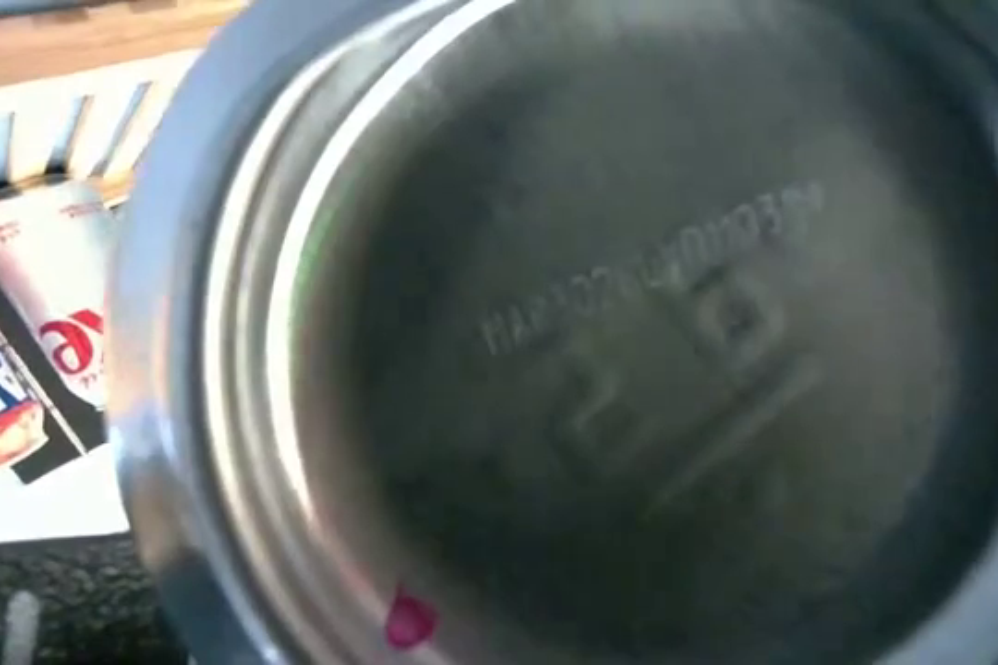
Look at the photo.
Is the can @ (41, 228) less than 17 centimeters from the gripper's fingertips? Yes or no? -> No.
